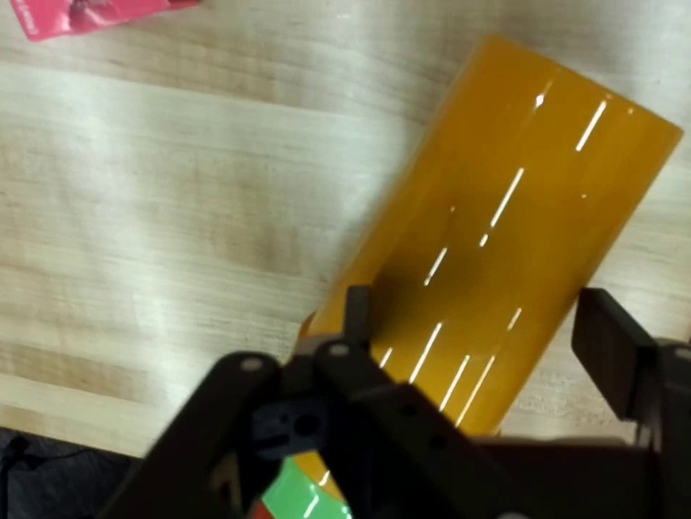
Query: Say the depth of the glossy orange package @ (520, 194). Give it in cm. Answer in a sentence.
Result: It's 14.5 cm away.
Query: the depth at the table @ (139, 217)? Give it in cm. Tell me briefly.
Result: 26.0 cm.
Query: Estimate the distance that separates the glossy orange package @ (520, 194) and the table @ (139, 217). Give it in cm. Tell me briefly.
Result: About 18.7 cm.
Query: Please identify which of the spot at pixel (229, 214) and the spot at pixel (519, 466) is nearest the camera. Tell me briefly.
Result: The spot at pixel (519, 466), I think.
Query: What's the distance to the spot at pixel (365, 275) from the camera position? Give it in cm. Tell me briefly.
Result: Close to 16.7 cm.
